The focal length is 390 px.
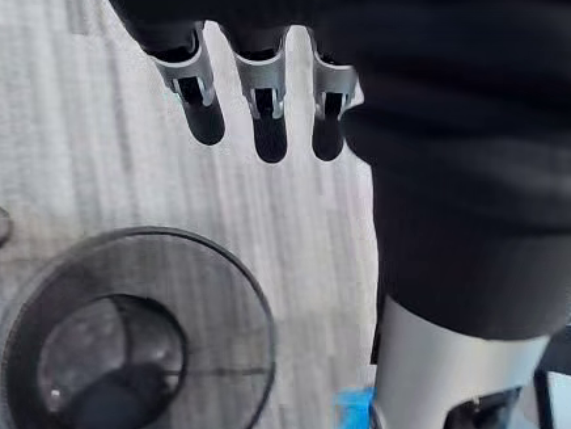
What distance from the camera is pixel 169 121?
612 millimetres

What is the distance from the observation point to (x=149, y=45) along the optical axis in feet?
0.40

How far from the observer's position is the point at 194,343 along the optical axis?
595 millimetres

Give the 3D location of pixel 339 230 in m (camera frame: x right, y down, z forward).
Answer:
(0.105, 0.030, 0.751)

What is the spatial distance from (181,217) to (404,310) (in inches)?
22.41

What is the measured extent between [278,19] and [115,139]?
1.792 feet

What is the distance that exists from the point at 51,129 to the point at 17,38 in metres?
0.11

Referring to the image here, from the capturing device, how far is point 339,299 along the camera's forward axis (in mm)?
738

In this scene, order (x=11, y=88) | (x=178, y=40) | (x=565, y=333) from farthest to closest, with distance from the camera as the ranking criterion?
(x=565, y=333), (x=11, y=88), (x=178, y=40)

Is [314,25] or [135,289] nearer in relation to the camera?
[314,25]

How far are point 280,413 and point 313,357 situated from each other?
3.97 inches

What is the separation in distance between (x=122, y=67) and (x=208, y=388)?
465 mm

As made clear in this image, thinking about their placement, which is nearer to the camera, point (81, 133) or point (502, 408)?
point (502, 408)

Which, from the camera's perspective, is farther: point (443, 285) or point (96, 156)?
point (96, 156)

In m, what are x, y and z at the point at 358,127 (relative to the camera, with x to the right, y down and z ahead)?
(0.012, -0.014, 0.063)

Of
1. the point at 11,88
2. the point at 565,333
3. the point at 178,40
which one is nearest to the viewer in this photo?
the point at 178,40

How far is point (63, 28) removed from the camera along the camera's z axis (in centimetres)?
56.1

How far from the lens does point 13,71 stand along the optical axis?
53.4 centimetres

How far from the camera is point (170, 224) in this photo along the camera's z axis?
0.60m

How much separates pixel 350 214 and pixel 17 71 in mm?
532

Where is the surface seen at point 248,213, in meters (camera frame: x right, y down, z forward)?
(-0.058, -0.002, 0.662)

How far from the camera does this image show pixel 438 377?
0.07 m

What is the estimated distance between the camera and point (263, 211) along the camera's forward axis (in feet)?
2.22
